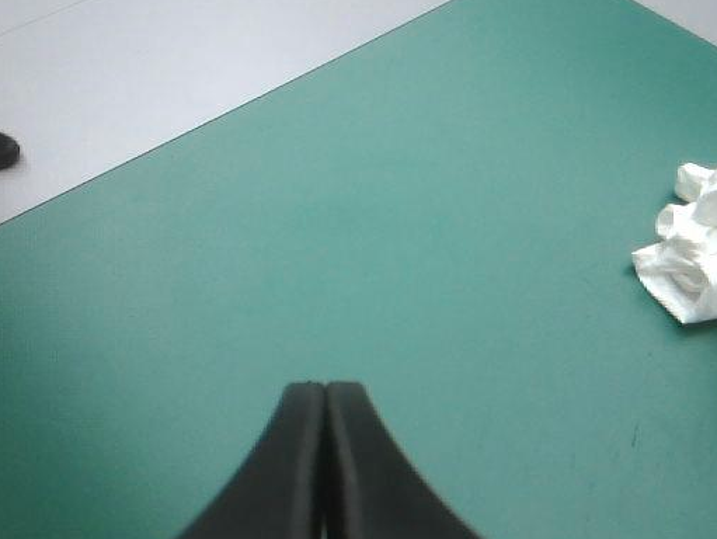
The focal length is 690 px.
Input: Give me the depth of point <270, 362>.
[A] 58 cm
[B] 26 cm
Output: [A]
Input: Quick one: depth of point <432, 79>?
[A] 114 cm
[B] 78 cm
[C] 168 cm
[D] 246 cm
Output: [B]
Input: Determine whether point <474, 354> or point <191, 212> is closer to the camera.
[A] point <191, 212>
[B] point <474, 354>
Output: [B]
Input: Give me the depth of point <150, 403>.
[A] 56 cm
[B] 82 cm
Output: [A]
